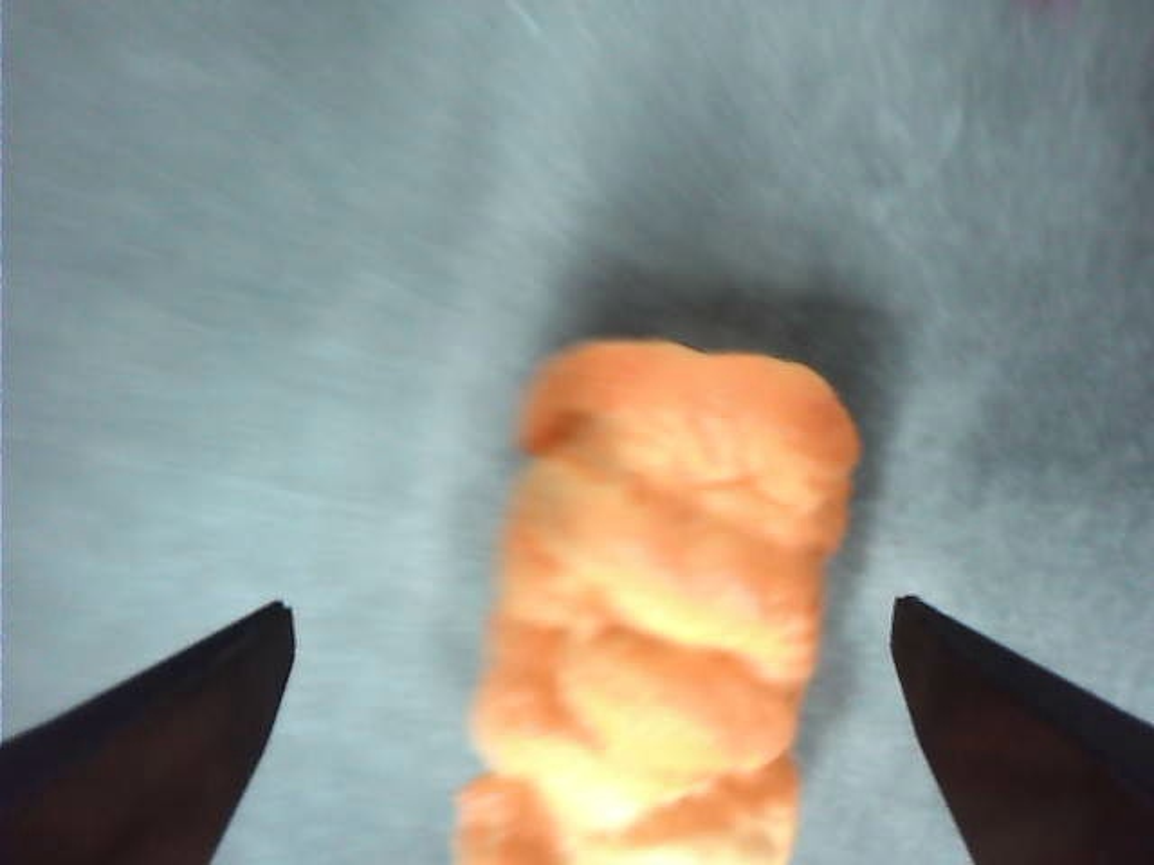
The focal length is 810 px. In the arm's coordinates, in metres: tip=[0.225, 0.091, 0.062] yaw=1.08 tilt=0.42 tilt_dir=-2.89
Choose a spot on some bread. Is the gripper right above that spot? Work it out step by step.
Bread: pixel (659, 604)
Spot straight below the gripper: (603, 618)
Offset right in the picture: about 0.009 m
Offset up in the picture: about 0.004 m
Picture right, in the arm's axes = (cos(yaw), sin(yaw)) = (cos(1.08), sin(1.08)) = (0.471, 0.882)
Picture up, in the arm's axes = (-sin(yaw), cos(yaw)) = (-0.882, 0.471)
Move = offset right * picture right + offset up * picture up = 0.009 * (0.471, 0.882) + 0.004 * (-0.882, 0.471) = (0.001, 0.010) m
Target = tip + move = (0.225, 0.091) + (0.001, 0.010) = (0.226, 0.101) m
Distance to move = sqrt(0.001^2 + 0.010^2) = 0.010 m
Lined up (within 0.02 m)? 0.010 < 0.02, so yes
